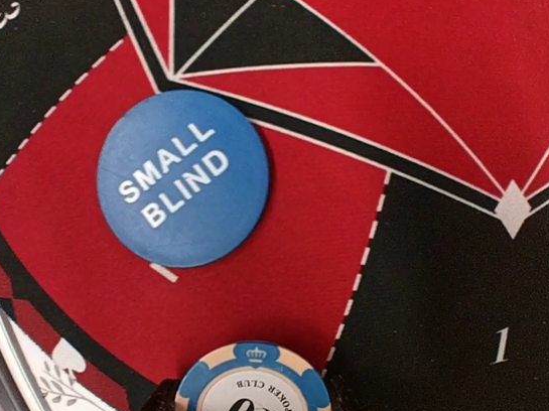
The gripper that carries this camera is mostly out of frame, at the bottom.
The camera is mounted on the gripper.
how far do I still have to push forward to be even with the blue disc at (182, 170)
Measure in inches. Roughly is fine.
1
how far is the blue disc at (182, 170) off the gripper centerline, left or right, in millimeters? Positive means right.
-19
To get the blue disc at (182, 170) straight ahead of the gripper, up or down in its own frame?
up
